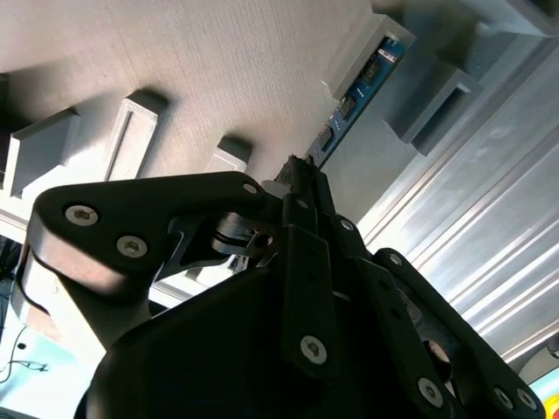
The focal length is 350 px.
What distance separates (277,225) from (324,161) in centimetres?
5.9

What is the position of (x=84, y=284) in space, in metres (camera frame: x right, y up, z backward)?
(-0.041, -0.016, -0.073)

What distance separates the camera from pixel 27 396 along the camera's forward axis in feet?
5.36

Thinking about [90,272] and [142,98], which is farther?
[142,98]

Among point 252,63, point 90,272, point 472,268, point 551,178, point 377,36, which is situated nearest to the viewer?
point 90,272

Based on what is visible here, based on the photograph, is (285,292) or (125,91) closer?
(285,292)

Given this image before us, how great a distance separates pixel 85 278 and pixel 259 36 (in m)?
0.12

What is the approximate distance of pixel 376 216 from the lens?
201 millimetres

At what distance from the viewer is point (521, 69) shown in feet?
0.51

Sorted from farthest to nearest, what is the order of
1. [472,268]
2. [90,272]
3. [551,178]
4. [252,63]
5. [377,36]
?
[472,268]
[551,178]
[252,63]
[377,36]
[90,272]

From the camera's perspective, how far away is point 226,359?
0.06 m

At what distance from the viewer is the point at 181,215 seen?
0.310 feet

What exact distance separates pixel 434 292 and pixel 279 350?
7.0 cm

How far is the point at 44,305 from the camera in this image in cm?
8.2

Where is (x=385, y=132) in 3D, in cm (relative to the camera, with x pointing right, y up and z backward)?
(5.3, 3.7, -17.0)

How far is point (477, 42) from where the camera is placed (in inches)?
5.89

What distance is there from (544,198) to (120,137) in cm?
22.9

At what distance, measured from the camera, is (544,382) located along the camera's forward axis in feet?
0.72

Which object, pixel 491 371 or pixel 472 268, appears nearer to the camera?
pixel 491 371

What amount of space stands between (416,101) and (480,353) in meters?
0.10

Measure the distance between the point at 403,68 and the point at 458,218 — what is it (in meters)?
0.10

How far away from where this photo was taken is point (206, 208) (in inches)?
4.00

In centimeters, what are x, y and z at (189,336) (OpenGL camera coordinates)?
(-1.7, -2.4, -6.5)
